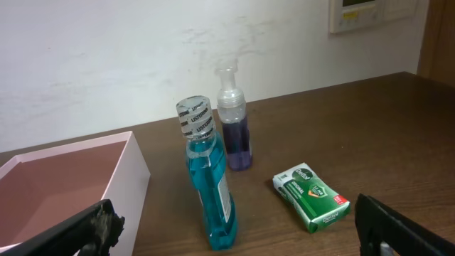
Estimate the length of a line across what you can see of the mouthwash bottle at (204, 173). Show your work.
True size ≈ 3.3 cm
Edge pixels: (191, 176), (224, 169)
Apparent size = sqrt((224 - 191)^2 + (176 - 169)^2) = 34 px
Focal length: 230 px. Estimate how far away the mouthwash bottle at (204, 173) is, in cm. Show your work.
Distance from the camera = focal length * true size / apparent size = 230 * 3.3 / 34 = 22.3 cm
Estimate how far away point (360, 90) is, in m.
0.584
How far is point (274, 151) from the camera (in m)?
0.422
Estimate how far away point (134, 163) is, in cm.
35.3
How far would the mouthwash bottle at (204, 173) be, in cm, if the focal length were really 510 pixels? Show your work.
Distance from the camera = focal length * true size / apparent size = 510 * 3.3 / 34 = 49.5 cm
